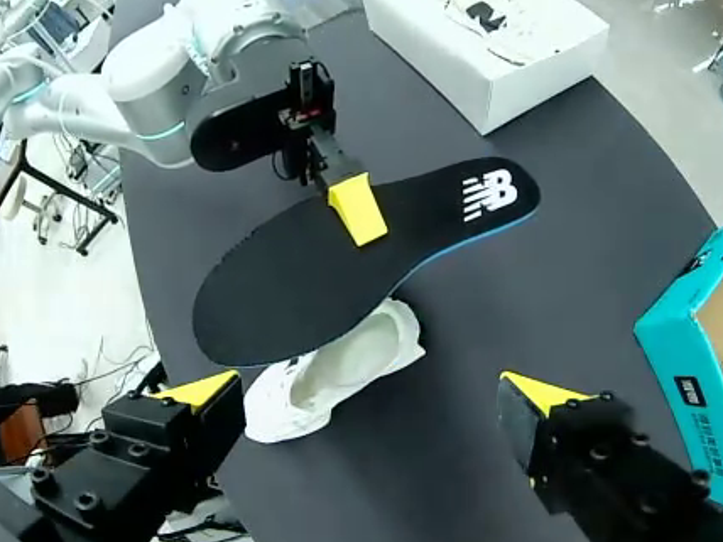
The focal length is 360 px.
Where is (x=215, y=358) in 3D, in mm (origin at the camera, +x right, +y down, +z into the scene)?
(-86, 52, 192)

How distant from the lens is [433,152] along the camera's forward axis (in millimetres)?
543

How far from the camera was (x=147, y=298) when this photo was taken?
1.934 ft

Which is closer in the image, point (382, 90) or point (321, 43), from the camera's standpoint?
point (382, 90)

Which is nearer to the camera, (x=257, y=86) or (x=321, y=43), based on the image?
(x=257, y=86)

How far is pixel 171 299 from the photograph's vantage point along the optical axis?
1.892 ft

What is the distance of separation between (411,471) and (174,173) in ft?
2.295

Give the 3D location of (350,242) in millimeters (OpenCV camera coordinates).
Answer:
(-7, -18, 219)

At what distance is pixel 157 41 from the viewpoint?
0.246 m

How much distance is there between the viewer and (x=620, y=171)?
470 millimetres

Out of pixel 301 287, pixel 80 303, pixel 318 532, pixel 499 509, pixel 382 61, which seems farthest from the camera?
pixel 80 303

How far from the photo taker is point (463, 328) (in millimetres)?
472

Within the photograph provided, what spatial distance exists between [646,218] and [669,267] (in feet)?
0.304

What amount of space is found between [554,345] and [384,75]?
557 millimetres

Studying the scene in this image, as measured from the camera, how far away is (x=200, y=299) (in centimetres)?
20.3

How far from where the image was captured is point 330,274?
0.211 m

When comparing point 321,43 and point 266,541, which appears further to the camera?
point 321,43

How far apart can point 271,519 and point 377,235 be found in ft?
1.653

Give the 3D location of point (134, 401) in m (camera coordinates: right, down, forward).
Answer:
(-0.057, 0.034, 0.072)

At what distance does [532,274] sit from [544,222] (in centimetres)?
8.5

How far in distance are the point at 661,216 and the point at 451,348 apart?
43.0cm

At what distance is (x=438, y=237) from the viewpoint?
0.222 meters

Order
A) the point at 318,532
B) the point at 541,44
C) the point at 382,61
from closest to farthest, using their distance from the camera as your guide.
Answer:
the point at 318,532, the point at 541,44, the point at 382,61
